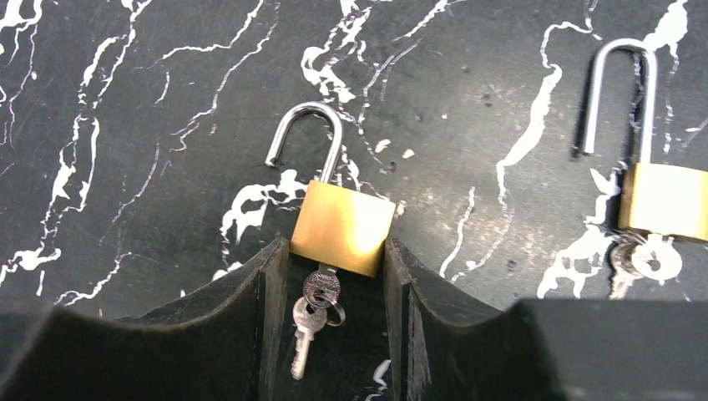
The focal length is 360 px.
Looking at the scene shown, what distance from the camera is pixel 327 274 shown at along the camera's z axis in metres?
0.15

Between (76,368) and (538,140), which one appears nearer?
(76,368)

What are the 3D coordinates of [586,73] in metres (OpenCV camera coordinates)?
(0.098, -0.056, 0.152)

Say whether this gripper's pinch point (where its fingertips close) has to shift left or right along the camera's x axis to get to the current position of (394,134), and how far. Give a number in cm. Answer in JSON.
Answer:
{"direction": "right", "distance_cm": 2.5}

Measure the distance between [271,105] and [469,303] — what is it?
12.3 centimetres

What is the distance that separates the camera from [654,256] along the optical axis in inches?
5.45

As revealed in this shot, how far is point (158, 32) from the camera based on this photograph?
0.17 meters

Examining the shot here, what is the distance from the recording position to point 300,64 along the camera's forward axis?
0.534 feet

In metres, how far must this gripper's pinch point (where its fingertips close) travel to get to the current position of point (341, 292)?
0.02

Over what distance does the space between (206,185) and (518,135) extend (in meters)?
0.14

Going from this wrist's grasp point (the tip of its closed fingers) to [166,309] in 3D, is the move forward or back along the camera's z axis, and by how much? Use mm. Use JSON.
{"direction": "back", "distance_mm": 71}

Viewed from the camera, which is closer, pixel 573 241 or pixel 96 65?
pixel 573 241

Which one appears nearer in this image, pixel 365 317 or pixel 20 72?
pixel 365 317

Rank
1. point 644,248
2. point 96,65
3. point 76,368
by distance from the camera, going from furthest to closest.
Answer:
point 96,65 → point 644,248 → point 76,368

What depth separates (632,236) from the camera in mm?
142

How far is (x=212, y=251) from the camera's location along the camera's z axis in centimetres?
16.0

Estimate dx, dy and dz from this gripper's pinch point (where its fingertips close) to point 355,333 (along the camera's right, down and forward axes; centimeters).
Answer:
(0.8, 3.7, 0.3)

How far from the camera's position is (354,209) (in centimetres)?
14.3

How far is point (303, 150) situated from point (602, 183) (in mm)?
126

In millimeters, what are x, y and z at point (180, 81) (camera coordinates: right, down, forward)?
(-81, -57, 167)

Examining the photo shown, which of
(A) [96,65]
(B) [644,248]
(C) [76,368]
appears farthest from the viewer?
(A) [96,65]

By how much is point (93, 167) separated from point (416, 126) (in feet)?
0.49

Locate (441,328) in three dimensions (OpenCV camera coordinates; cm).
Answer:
(1.2, 1.8, 5.2)

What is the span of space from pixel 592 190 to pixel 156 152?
19.1 centimetres

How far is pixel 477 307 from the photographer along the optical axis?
3.03 inches

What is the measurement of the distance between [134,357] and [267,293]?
0.178 feet

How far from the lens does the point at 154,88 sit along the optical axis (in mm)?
168
